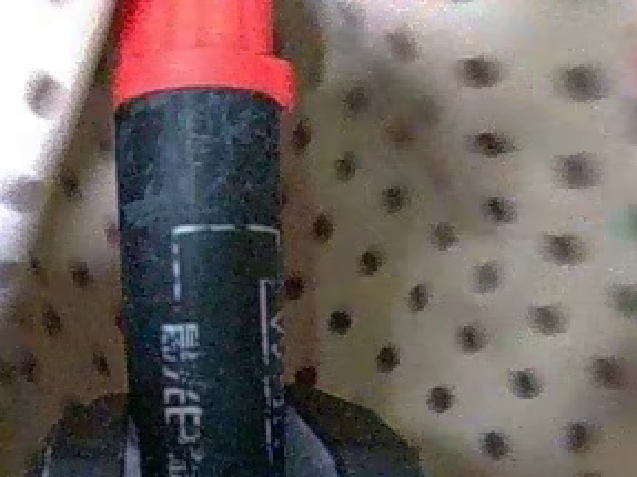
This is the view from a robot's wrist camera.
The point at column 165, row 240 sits 86 millimeters from the camera.
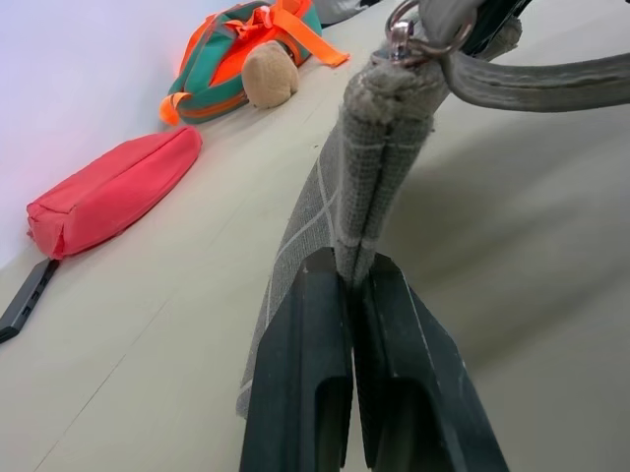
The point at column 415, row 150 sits 61 millimeters from the camera.
